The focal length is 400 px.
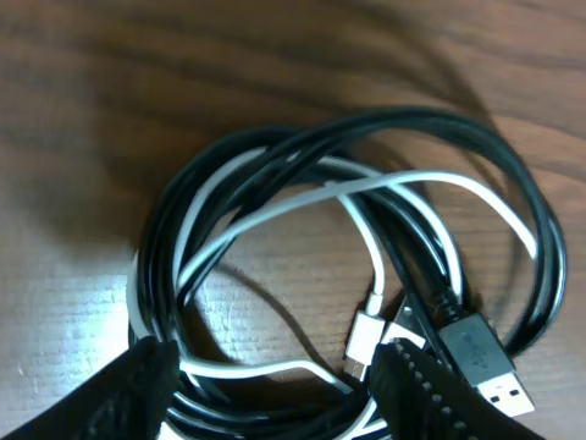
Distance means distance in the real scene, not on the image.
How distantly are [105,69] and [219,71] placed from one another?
0.03m

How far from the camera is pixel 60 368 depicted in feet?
0.39

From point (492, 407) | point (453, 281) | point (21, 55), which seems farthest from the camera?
point (453, 281)

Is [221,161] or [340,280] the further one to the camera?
[340,280]

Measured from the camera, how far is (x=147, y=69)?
4.09 inches

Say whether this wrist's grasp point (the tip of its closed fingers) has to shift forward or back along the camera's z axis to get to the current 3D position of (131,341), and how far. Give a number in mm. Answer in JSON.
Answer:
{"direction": "forward", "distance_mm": 25}

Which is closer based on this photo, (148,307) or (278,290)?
(148,307)

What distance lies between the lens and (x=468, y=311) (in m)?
0.13

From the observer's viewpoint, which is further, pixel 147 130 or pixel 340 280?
pixel 340 280

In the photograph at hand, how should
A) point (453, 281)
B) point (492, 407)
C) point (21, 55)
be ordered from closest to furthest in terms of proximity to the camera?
1. point (492, 407)
2. point (21, 55)
3. point (453, 281)

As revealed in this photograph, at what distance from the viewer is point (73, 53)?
0.321ft

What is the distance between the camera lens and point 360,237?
0.14 meters

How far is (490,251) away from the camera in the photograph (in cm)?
15.7

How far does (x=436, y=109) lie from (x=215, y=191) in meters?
0.07

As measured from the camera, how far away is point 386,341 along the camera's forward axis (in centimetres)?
14.5

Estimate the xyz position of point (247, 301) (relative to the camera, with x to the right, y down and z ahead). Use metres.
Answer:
(-0.015, 0.027, 0.131)

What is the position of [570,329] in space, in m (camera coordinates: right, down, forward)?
(0.126, 0.050, 0.184)

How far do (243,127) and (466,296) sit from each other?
9.1 cm

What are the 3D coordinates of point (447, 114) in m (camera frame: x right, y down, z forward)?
(0.048, -0.033, 0.126)

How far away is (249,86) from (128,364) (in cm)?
7.9

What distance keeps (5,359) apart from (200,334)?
0.188 ft

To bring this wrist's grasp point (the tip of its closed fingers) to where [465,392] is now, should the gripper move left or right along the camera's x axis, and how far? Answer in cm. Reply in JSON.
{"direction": "right", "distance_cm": 3.4}

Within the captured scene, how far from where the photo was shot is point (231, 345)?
13.3cm

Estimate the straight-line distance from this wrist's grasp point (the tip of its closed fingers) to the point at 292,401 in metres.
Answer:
0.06

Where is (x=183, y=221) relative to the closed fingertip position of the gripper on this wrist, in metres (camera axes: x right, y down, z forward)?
(-0.025, -0.033, 0.011)

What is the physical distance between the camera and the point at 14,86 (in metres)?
0.10

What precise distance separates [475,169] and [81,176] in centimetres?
12.9
